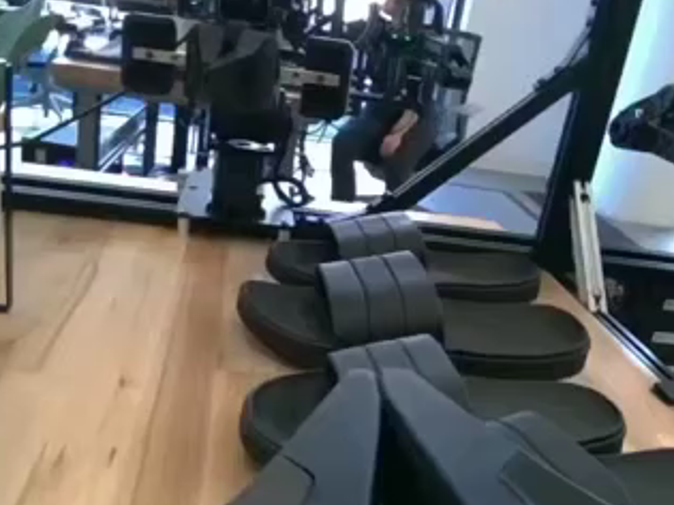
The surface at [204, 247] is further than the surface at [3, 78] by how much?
5.8 inches
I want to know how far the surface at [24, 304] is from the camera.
20.8 inches
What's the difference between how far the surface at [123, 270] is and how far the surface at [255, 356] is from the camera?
4.3 inches
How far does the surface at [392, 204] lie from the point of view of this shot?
32.1 inches
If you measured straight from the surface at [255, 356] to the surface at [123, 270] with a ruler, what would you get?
7.2 inches
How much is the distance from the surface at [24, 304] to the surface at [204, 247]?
8.7 inches
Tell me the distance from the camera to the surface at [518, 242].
33.5 inches
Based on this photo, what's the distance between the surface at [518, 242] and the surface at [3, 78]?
23.1 inches
